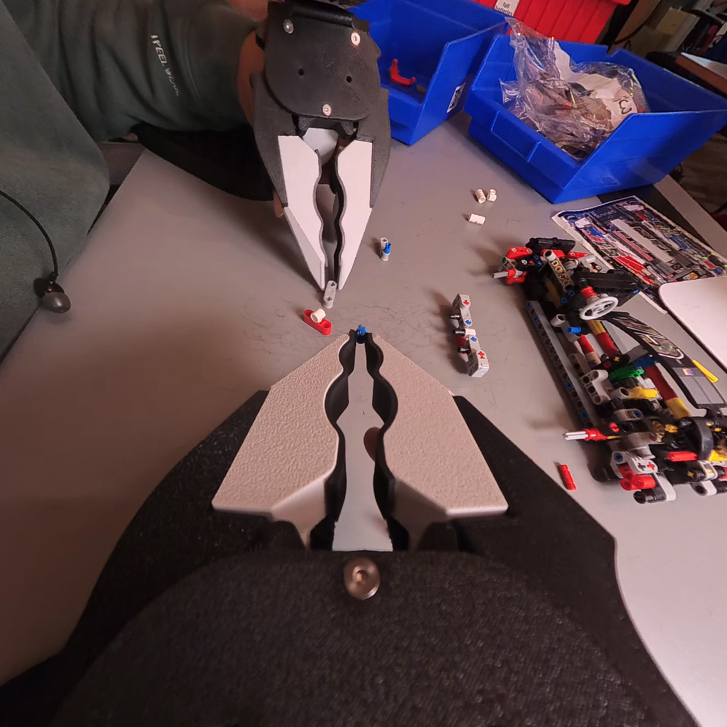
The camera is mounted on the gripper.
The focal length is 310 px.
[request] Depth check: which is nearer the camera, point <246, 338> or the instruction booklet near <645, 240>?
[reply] Point <246, 338>.
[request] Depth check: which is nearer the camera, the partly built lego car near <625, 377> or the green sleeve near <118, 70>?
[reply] The partly built lego car.
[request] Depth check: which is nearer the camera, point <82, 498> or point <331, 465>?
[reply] Point <331, 465>.
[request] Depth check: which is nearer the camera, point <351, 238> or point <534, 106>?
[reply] Point <351, 238>.
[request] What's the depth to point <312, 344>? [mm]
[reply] Approximately 221 mm.
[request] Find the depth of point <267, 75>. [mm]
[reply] Approximately 181 mm.
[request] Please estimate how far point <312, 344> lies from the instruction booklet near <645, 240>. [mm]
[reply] Approximately 449 mm.
